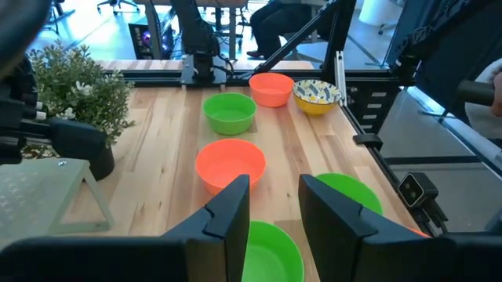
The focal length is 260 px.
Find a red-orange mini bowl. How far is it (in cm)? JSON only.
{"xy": [271, 84], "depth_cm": 71.0}
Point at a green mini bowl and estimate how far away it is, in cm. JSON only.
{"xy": [229, 106], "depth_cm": 62.2}
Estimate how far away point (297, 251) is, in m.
0.319
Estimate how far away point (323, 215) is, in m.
0.079
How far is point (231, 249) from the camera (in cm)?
6.5
